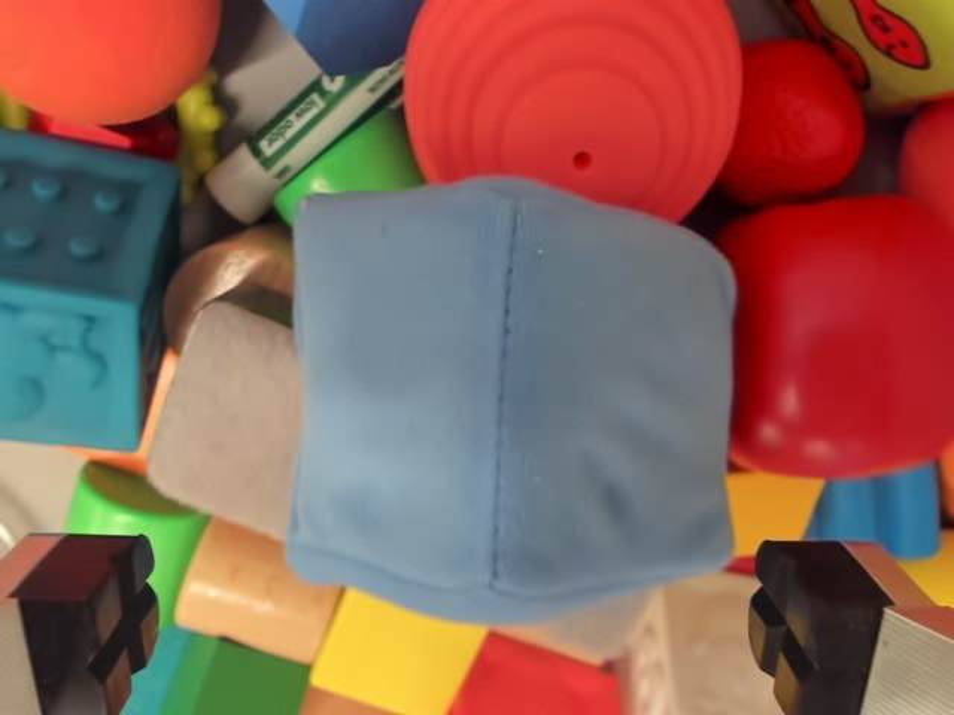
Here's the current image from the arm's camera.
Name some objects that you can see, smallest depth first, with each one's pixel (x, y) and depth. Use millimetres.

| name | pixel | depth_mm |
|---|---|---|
| blue fabric cube | [519, 392] | 127 |
| red round lid | [628, 103] | 149 |
| orange ball | [82, 61] | 164 |
| blue plastic block | [88, 234] | 177 |
| red plastic apple | [844, 338] | 181 |
| red toy strawberry | [801, 133] | 185 |
| green wooden block | [377, 154] | 196 |
| red wooden block | [157, 136] | 207 |
| white green marker | [246, 182] | 216 |
| green wooden block | [106, 501] | 221 |
| yellow wooden block | [762, 505] | 222 |
| natural wooden block | [239, 586] | 230 |
| yellow wooden block | [377, 653] | 230 |
| blue plastic block | [901, 511] | 232 |
| red wooden block | [509, 677] | 250 |

